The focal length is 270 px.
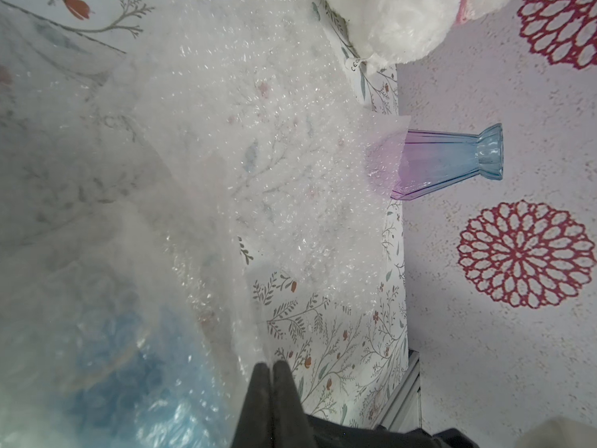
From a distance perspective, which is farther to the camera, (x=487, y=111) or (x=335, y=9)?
(x=487, y=111)

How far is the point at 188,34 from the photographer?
0.169 metres

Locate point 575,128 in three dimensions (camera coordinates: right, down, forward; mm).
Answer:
(412, -134, 442)

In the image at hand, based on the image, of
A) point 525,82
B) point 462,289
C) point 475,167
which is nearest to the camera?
point 475,167

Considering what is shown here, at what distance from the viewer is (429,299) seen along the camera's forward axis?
1.912 feet

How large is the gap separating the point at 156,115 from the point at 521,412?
27.56 inches

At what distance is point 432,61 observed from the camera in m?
0.544

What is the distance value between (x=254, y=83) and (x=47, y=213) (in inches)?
6.46

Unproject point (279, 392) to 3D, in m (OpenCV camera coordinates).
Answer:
(-0.006, 0.045, 0.077)

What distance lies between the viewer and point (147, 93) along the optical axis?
5.87 inches

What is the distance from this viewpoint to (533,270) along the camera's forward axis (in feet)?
1.596

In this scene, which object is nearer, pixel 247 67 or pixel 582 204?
pixel 247 67

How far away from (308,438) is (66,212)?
0.136 metres

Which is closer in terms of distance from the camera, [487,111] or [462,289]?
[487,111]

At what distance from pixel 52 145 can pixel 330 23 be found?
0.307 m

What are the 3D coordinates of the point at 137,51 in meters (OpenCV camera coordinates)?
(-0.092, -0.092, 0.145)

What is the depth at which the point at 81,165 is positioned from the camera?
0.124 metres

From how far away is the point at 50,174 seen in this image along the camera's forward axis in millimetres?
114

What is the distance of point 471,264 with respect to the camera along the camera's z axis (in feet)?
1.762

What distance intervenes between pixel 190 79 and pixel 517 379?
0.663 meters

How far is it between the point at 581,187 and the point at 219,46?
0.548 metres

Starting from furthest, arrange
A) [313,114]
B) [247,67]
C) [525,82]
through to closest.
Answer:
[525,82]
[313,114]
[247,67]

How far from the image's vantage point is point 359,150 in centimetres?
36.0
